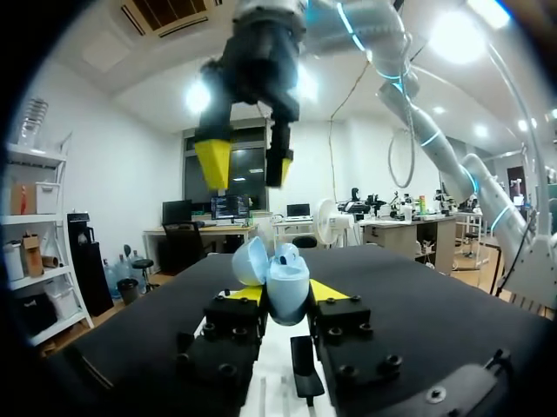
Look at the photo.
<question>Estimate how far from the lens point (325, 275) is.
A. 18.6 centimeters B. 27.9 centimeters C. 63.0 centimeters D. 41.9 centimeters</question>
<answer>D</answer>
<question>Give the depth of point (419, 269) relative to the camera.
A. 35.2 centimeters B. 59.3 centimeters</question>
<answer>A</answer>
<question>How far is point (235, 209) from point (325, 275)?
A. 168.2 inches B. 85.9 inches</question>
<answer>B</answer>
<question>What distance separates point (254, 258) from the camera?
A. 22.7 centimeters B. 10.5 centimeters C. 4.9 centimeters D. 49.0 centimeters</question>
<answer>B</answer>
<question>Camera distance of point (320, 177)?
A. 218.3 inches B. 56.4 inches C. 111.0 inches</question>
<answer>C</answer>
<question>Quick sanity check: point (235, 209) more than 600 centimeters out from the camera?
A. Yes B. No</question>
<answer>B</answer>
